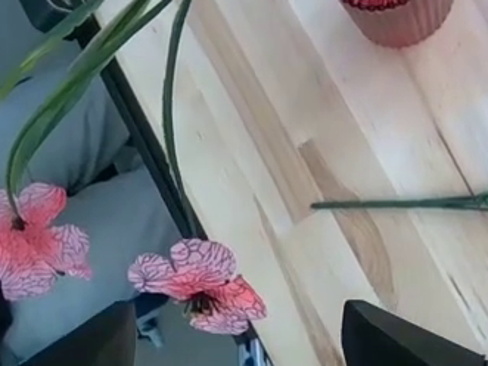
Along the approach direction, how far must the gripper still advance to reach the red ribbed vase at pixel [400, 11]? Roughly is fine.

17 cm.

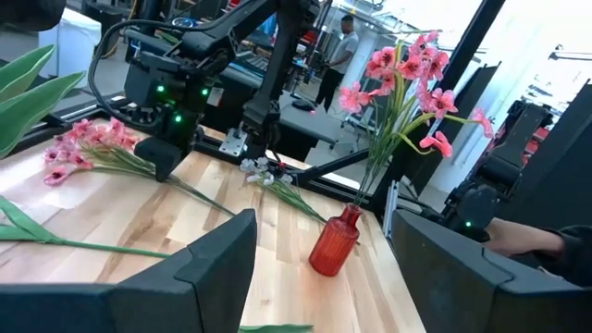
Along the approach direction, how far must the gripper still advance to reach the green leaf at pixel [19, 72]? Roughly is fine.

8 cm.

